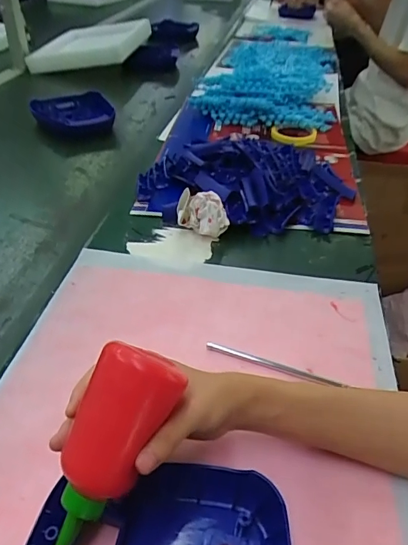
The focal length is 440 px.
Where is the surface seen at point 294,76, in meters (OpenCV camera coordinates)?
(0.225, -0.487, 1.087)

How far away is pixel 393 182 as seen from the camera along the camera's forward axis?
112.4cm

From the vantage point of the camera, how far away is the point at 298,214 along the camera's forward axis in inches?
26.76

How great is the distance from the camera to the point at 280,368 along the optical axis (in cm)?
46.3

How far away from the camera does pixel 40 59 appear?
121.1 centimetres

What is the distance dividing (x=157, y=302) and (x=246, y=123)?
0.58 m

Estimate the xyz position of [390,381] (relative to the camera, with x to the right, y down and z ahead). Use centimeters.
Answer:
(19.8, 11.6, 46.2)

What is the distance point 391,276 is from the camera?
1.32 meters

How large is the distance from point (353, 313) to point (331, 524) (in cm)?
25.1

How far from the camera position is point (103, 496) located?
28.6 centimetres

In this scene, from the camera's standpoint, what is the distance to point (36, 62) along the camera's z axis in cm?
121.7

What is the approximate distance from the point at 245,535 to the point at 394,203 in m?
1.03

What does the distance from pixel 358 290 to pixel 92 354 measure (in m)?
0.34

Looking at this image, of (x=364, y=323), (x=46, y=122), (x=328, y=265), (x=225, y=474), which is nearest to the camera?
(x=225, y=474)

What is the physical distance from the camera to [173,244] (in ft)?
2.07

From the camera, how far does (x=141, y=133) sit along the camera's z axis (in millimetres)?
950

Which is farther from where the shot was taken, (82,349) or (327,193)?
(327,193)

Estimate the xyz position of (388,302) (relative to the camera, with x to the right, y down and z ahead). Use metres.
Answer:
(0.564, 0.092, 1.331)

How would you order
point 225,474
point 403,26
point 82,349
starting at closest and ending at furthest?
point 225,474 < point 82,349 < point 403,26

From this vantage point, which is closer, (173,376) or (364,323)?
(173,376)

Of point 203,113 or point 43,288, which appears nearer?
point 43,288

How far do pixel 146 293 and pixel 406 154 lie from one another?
4.868 ft

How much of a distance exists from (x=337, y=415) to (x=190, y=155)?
52.8 centimetres
